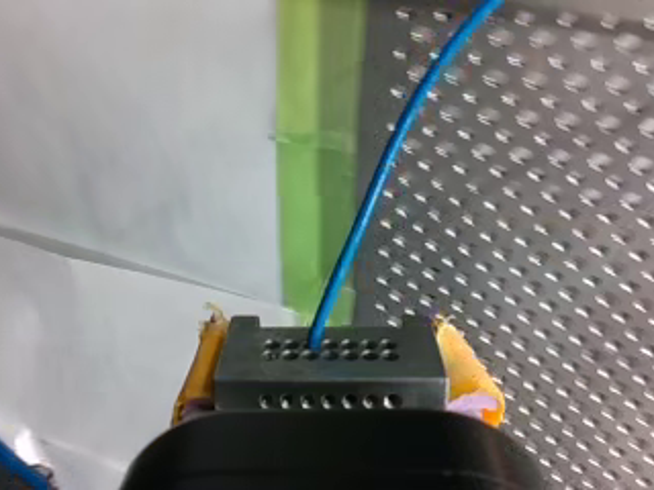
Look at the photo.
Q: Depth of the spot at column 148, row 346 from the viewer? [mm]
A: approx. 498 mm
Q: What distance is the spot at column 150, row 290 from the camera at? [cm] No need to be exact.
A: approx. 47 cm
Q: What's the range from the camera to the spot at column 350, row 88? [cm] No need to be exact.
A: approx. 35 cm
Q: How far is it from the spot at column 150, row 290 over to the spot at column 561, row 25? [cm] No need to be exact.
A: approx. 33 cm
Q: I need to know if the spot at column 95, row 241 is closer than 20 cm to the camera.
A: no
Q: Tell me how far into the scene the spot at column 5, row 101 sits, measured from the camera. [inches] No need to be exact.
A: approx. 17 in
